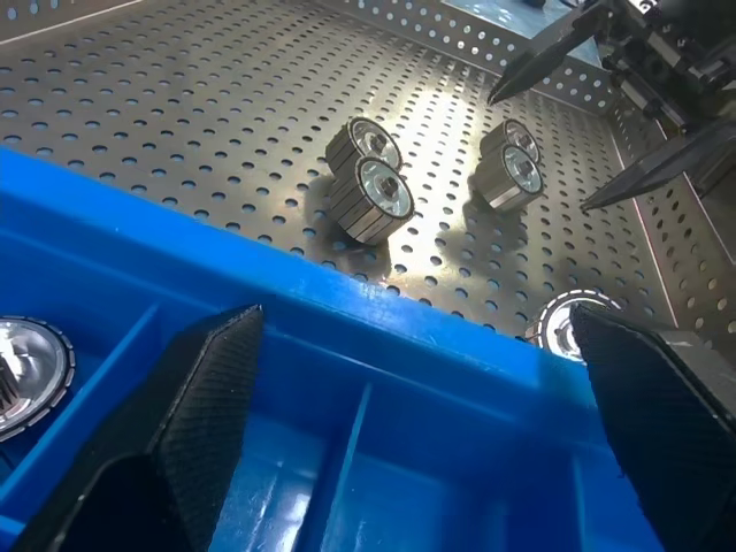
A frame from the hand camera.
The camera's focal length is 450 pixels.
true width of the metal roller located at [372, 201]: 3.9 cm
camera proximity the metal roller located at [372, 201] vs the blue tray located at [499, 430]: The blue tray
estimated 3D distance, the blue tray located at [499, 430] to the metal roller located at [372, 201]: 12.0 cm
